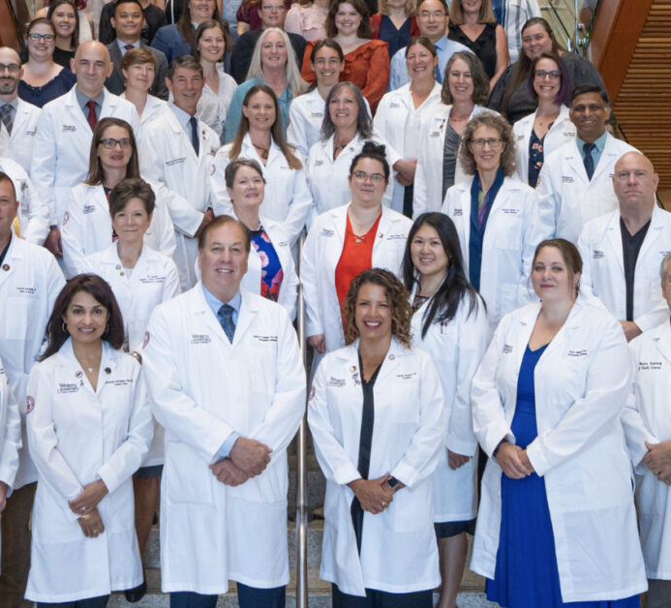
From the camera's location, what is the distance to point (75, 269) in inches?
182

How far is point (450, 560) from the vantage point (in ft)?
12.9

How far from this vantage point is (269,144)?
5.26m

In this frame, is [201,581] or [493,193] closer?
[201,581]

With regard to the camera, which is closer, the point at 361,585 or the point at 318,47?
the point at 361,585

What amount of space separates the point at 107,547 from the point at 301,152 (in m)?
2.77

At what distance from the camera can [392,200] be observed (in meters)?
5.49

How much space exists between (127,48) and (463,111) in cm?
225

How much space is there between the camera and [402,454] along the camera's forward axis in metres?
3.54

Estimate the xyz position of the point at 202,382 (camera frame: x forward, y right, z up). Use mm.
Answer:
(3585, -485, -288)

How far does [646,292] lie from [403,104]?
1.95m

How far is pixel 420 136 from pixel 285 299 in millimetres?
1377

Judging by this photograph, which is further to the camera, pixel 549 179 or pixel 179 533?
pixel 549 179

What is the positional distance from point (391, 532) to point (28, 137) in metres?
3.16

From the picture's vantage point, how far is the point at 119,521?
360cm

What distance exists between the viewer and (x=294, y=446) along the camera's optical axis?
5.31 meters

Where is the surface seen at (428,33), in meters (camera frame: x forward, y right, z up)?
(5.92, 0.56, 1.64)

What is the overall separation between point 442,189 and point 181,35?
2241mm

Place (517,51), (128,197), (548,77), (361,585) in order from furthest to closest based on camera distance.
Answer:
(517,51), (548,77), (128,197), (361,585)

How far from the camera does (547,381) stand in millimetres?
3532

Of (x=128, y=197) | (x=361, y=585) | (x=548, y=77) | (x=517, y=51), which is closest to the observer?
(x=361, y=585)

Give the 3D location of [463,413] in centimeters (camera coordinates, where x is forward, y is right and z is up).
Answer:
(388, 51, -43)

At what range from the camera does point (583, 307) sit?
143 inches
